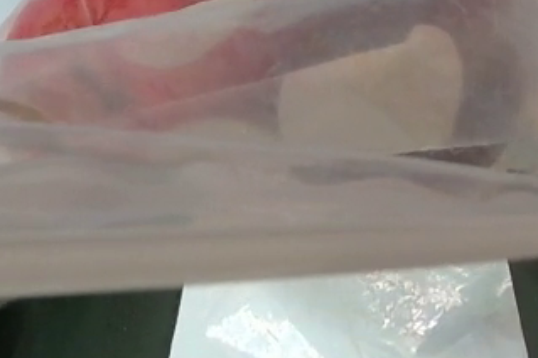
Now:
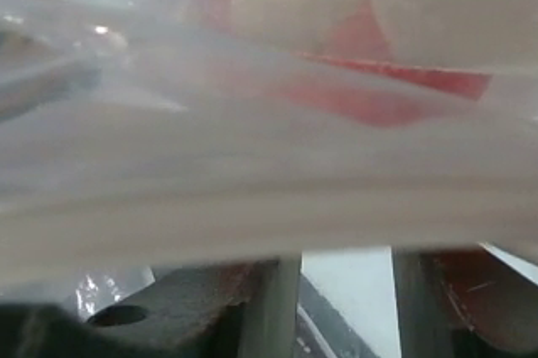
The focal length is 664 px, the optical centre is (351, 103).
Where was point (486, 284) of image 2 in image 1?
on the gripper
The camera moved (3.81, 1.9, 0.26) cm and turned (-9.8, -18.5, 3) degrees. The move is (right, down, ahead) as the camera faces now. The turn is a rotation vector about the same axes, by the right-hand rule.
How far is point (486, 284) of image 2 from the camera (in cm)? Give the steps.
Match in image 1: it moves with the camera, so can't triangulate
Estimated depth ≈ 8.5 cm
